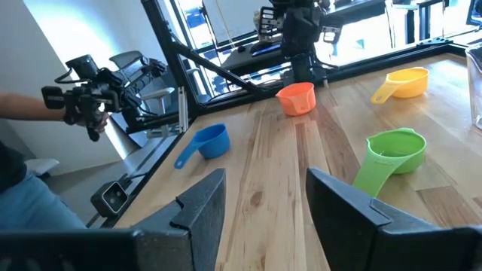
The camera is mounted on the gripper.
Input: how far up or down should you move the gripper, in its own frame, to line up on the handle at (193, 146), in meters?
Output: down by 0.136m
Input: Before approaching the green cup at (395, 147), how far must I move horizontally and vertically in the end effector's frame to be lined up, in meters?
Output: right by 0.199m, down by 0.079m
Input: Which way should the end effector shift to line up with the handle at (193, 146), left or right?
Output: left
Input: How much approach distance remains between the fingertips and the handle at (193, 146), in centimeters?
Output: approx. 35.6cm
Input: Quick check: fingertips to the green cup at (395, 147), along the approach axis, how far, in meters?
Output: approx. 0.219m
